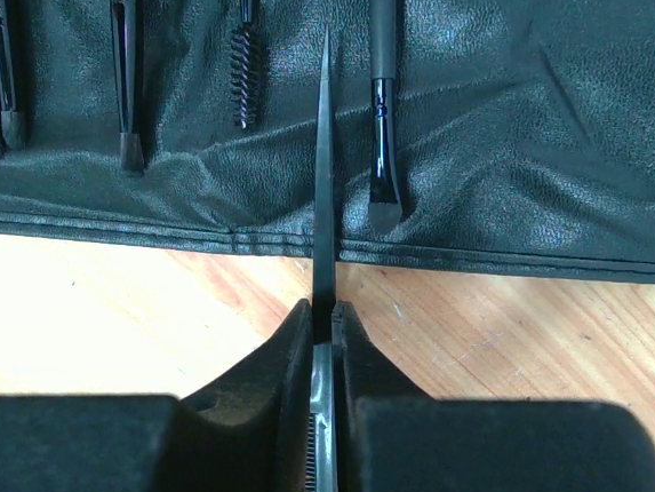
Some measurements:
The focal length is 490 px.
Please compare the spot at pixel (87,167) and the spot at pixel (549,94) and say which is nearer to the camera.
Answer: The spot at pixel (549,94).
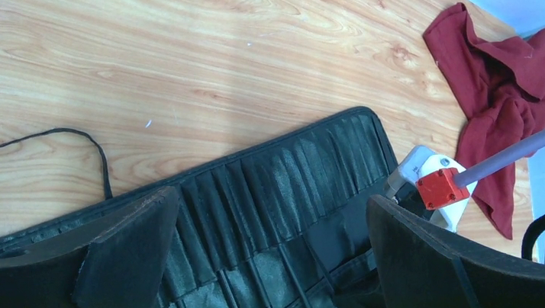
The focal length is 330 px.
Please compare the spot at pixel (349,79) and the spot at pixel (144,129) and say which is nearer to the camera.
Answer: The spot at pixel (144,129).
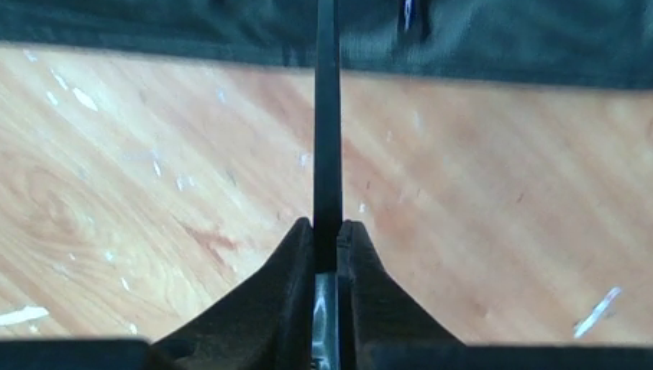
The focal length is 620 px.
Please compare the spot at pixel (258,124) and the spot at pixel (511,0) and say which is nearer to the camera.
Answer: The spot at pixel (511,0).
